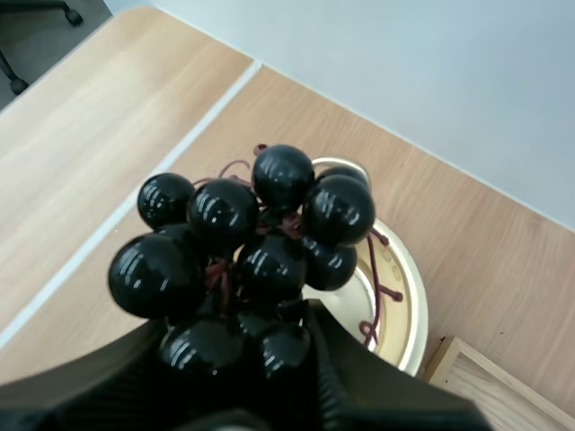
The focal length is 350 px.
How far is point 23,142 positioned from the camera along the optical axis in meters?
0.404

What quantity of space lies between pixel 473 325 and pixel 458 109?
0.590 ft

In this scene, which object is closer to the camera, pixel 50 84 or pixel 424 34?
pixel 424 34

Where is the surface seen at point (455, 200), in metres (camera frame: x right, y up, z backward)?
(0.156, 0.017, -0.331)

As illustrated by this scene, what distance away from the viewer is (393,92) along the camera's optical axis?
0.312m

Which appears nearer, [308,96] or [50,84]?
[308,96]

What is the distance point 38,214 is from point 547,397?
0.500 meters

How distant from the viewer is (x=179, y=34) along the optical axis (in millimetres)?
443

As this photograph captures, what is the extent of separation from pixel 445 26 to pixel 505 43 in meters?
0.039

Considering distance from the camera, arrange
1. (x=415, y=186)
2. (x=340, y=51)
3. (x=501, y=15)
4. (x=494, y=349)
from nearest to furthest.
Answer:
(x=501, y=15) → (x=494, y=349) → (x=340, y=51) → (x=415, y=186)

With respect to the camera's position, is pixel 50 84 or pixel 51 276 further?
pixel 50 84

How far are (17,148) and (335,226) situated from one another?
0.456m

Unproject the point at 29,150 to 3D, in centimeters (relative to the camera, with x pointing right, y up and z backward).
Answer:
(-30.4, 7.9, -39.9)

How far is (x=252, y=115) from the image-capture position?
1.271ft

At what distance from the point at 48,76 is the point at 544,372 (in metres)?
0.614

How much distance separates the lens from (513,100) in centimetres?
24.3

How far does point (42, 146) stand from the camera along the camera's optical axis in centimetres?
39.9

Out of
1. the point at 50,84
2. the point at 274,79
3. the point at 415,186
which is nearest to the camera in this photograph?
the point at 415,186

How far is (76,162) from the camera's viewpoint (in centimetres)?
38.7

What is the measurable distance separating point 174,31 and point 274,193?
435 mm

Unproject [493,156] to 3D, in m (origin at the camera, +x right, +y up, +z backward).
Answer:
(0.175, 0.054, -0.300)

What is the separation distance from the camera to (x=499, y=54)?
8.73 inches

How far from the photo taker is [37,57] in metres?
1.421
